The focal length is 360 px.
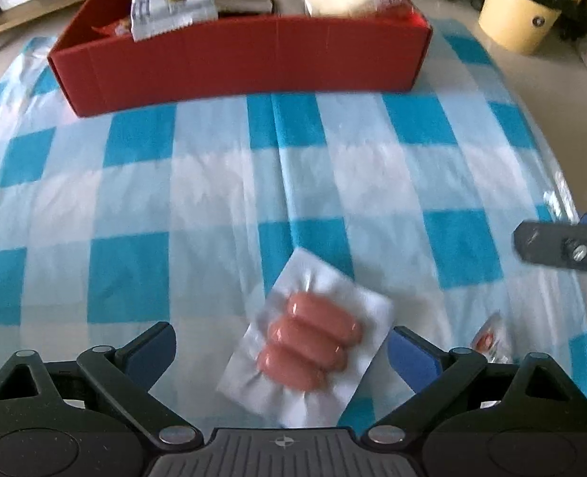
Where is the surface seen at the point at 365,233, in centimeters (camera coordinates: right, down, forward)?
(4.5, -0.3, 21.9)

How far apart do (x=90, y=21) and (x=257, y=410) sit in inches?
13.21

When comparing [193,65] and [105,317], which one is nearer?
[105,317]

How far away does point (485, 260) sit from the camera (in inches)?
8.58

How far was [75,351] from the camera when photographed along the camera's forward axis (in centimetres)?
17.5

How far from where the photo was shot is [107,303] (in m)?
0.188

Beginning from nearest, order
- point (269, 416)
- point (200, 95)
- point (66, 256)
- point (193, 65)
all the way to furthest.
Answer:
point (269, 416)
point (66, 256)
point (193, 65)
point (200, 95)

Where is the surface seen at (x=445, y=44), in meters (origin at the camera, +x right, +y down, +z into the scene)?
(0.165, -0.209, 0.317)

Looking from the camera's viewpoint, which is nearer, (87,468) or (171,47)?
(87,468)

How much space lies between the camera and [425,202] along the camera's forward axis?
9.10 inches

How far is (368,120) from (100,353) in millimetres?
236

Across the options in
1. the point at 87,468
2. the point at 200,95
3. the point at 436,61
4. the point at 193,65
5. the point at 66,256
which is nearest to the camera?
the point at 87,468

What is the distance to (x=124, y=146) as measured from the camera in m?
0.233

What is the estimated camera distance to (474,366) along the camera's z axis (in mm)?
86

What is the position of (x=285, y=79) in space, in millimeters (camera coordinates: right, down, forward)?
(-5, -120, 249)

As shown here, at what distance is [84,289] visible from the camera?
190mm

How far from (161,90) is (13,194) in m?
0.143

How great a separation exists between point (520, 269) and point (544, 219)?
59 mm

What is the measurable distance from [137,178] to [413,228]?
0.187 m

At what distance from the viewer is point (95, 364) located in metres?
0.083

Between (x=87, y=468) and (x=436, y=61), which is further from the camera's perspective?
(x=436, y=61)

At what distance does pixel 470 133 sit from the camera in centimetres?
26.2

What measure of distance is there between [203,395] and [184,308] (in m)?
0.050
